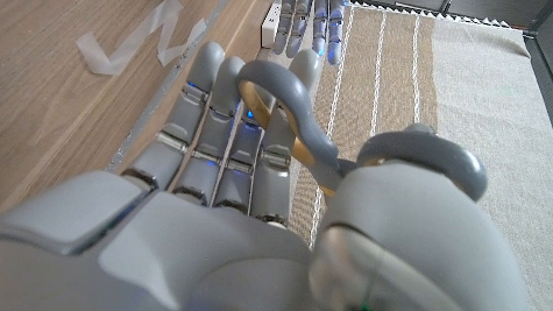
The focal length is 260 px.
sensor-to-pixel (326, 99) distance	0.719 meters
sensor-to-pixel (547, 295) distance	0.499 meters
pixel (522, 93) depth (from camera)	0.742 meters
